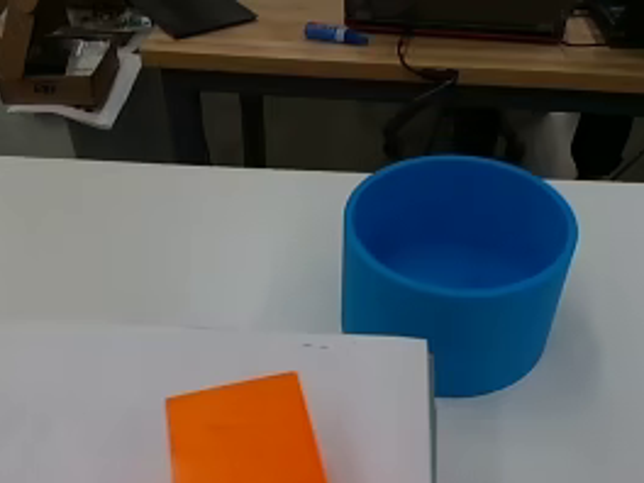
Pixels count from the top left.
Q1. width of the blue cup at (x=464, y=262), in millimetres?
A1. 154 millimetres or so.

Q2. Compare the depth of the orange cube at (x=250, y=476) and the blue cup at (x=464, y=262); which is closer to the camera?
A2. The orange cube is closer to the camera.

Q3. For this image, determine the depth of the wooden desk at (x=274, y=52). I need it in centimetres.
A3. Somewhere near 122.0 centimetres.

